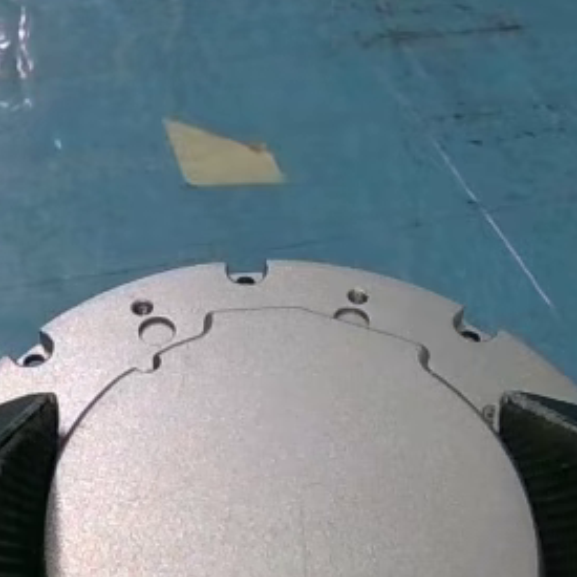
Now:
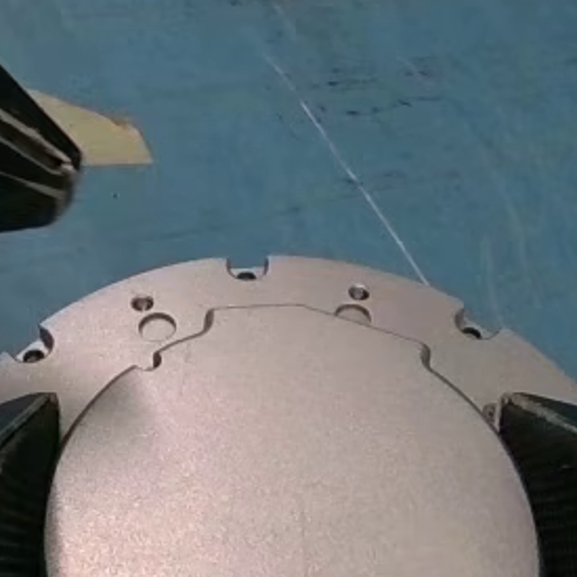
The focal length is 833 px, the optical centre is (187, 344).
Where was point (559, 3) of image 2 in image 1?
out of view
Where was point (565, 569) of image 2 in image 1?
on the gripper
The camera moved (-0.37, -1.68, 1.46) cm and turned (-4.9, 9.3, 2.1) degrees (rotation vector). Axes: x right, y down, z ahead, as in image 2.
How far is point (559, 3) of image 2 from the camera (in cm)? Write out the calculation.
Same point in image 1: out of view, so can't triangulate
Estimated depth ≈ 26.5 cm
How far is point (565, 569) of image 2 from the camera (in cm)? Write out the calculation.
Same point in image 1: it moves with the camera, so can't triangulate
Estimated depth ≈ 8.4 cm
